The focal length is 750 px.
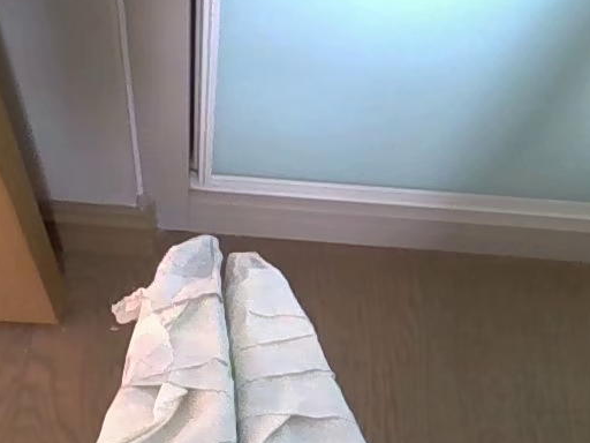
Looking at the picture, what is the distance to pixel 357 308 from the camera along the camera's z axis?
76.1cm

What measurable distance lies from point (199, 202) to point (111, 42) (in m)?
0.242

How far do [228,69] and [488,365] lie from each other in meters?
0.378

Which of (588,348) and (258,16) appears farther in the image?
(588,348)

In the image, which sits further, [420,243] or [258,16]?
[420,243]

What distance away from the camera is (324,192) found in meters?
0.743

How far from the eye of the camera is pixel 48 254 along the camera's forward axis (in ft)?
2.009

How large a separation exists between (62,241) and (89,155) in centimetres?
13.2

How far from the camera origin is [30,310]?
2.106 ft

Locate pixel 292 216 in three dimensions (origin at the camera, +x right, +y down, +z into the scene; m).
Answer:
(-0.007, -0.004, 0.760)

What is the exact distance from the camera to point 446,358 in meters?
0.750

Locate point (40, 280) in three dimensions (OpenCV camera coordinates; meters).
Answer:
(-0.207, 0.047, 0.590)

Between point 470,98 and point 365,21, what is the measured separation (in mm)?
121

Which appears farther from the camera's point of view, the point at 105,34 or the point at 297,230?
the point at 297,230

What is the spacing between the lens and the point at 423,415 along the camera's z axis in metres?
0.716

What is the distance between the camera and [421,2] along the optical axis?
1.789ft

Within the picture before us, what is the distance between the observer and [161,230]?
760 millimetres

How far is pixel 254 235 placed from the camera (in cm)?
78.1

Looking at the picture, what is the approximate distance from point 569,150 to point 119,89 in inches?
15.12

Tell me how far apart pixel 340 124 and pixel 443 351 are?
24.8 cm

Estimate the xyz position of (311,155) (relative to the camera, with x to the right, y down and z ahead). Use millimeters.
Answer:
(11, -58, 700)
